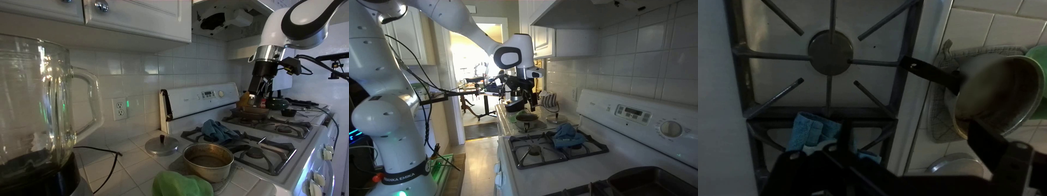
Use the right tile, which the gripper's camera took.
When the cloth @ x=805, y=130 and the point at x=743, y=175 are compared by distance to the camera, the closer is the cloth @ x=805, y=130.
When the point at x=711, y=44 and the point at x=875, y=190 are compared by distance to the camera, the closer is the point at x=875, y=190.
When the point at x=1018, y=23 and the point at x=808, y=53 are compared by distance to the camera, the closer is the point at x=808, y=53.
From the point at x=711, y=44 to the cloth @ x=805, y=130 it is 175 mm.
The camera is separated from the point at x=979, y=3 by 337 mm.
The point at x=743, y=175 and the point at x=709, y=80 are 196 mm apart.
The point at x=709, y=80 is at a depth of 312 mm.
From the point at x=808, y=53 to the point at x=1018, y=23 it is 351 mm.
